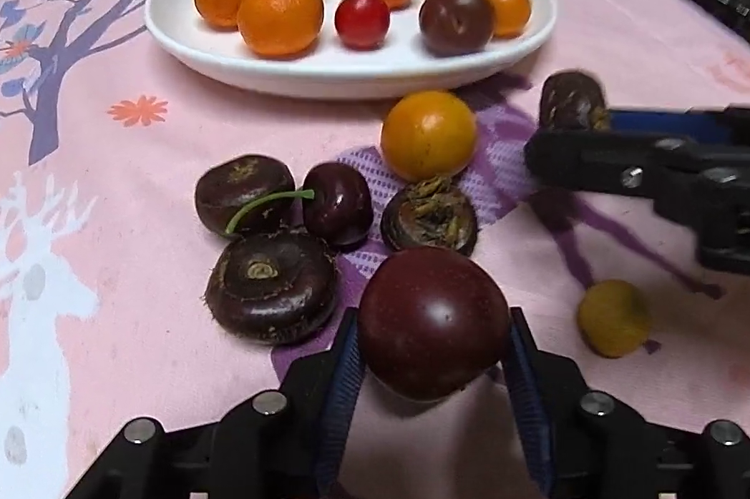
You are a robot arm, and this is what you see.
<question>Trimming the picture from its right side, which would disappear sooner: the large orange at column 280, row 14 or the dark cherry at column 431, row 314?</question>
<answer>the dark cherry</answer>
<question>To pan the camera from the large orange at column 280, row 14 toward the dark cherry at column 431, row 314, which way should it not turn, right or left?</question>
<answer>left</answer>
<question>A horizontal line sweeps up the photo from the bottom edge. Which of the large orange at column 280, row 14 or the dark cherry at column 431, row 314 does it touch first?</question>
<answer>the dark cherry</answer>
